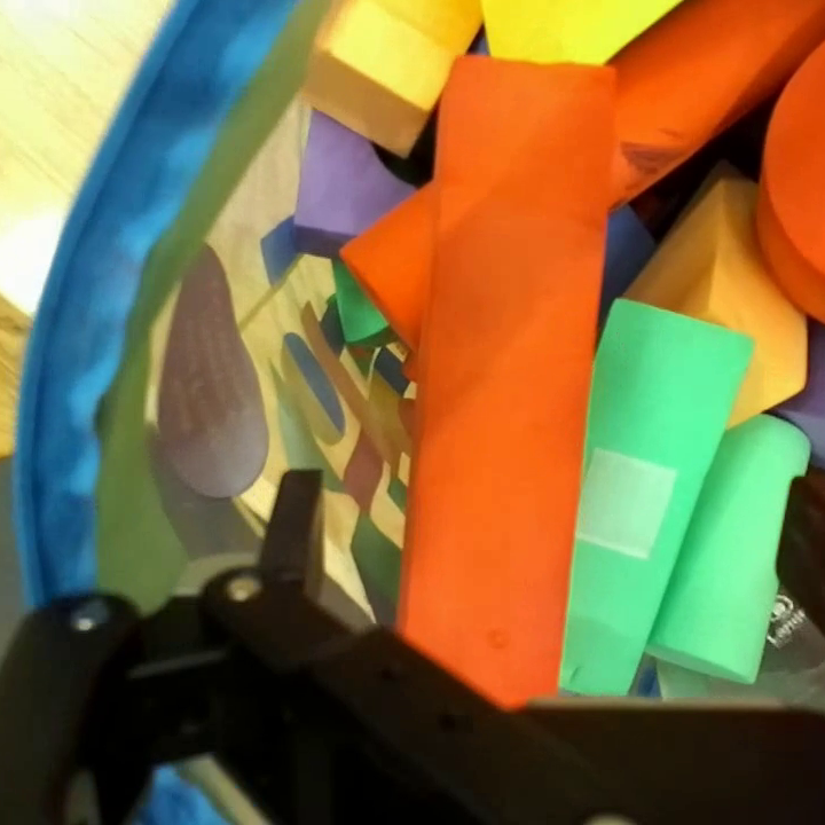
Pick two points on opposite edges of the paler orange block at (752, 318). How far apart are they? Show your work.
Physical span ≈ 6.3 cm
Edges: (676, 222), (805, 384)
Apparent span = √((805 - 676)² + (384 - 222)²) = 207 px
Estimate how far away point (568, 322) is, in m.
0.18
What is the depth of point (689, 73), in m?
0.23
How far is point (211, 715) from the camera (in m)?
0.11
